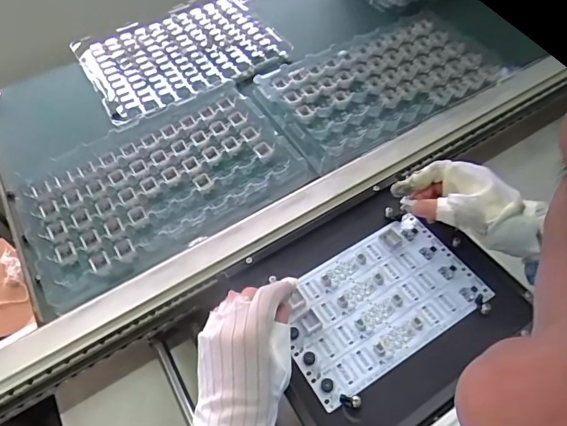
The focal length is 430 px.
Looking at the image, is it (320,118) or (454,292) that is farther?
(320,118)

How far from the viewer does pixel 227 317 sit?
0.358 metres

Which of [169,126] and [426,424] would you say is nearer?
[426,424]

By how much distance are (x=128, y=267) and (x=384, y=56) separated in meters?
0.486

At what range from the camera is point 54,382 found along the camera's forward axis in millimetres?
453

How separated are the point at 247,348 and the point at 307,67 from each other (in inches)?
18.63

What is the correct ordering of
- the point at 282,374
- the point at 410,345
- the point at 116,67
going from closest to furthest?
the point at 282,374, the point at 410,345, the point at 116,67

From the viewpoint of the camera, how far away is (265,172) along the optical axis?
0.555m

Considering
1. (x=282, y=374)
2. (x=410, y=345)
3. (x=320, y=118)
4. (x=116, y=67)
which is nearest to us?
(x=282, y=374)

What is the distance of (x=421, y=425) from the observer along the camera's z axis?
0.376 meters

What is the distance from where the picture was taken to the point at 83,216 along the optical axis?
1.734 feet

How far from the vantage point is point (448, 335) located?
426mm

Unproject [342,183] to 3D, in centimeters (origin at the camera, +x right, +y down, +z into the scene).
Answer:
(7.5, -3.7, 54.1)

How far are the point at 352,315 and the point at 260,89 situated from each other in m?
0.369

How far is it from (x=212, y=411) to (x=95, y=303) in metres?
0.210

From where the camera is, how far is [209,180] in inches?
21.48

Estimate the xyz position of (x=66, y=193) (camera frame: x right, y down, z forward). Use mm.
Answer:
(-277, -25, 545)

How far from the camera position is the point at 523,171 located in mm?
682

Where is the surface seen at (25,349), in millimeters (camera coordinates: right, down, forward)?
(-265, 140, 440)

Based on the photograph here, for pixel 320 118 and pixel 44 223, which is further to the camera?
pixel 320 118

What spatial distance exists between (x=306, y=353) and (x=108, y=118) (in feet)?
1.453

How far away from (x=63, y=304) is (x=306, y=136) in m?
0.351

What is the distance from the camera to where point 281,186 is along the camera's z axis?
1.781ft
